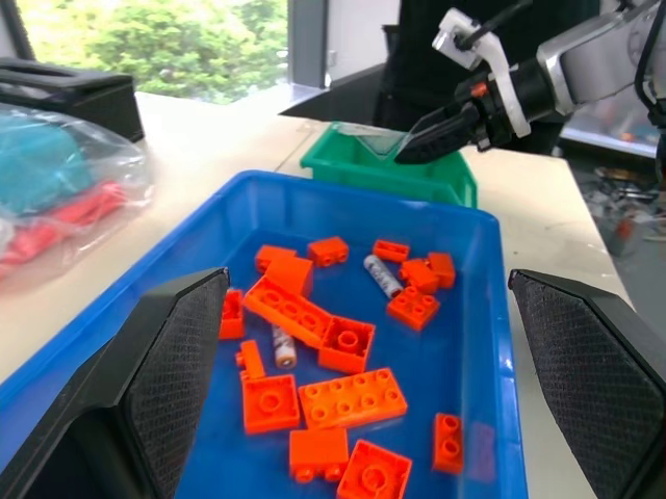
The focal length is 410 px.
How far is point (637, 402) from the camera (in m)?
0.06
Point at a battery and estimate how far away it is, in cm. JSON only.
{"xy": [382, 276], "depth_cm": 32.4}
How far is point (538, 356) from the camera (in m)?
0.09
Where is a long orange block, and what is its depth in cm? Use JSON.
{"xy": [368, 397], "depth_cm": 22.9}
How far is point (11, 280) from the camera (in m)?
0.30
